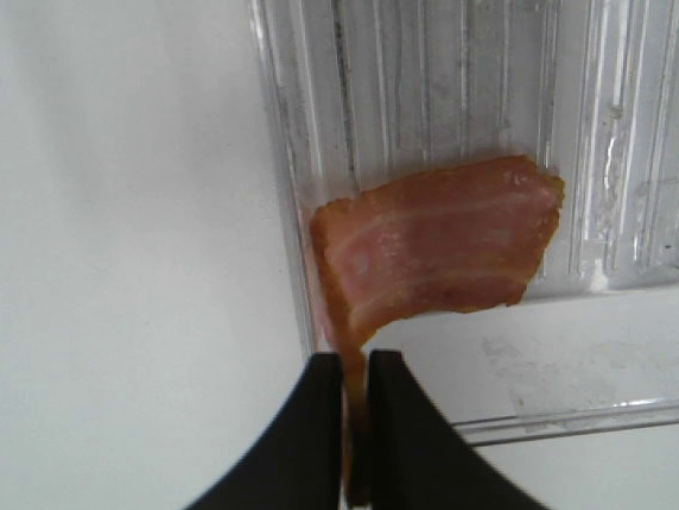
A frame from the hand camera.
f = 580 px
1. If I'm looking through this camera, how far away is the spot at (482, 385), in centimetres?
The spot at (482, 385) sits about 16.0 cm away.
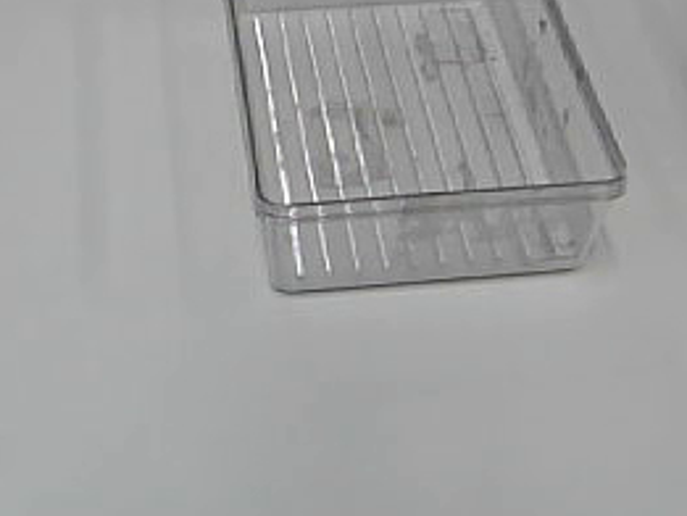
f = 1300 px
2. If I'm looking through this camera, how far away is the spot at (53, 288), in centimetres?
The spot at (53, 288) sits about 47.8 cm away.
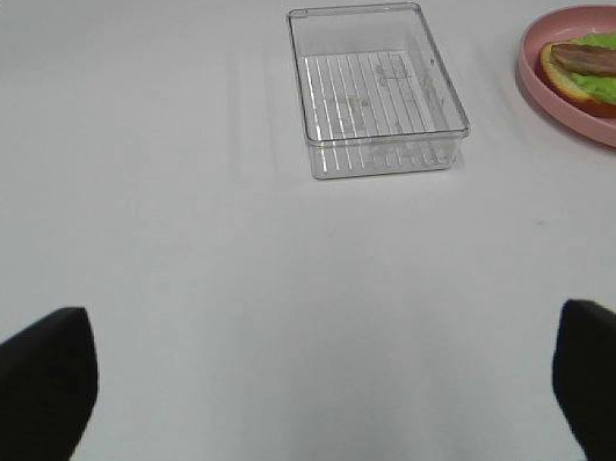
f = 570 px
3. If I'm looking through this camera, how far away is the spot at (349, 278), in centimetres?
The spot at (349, 278) sits about 42.1 cm away.
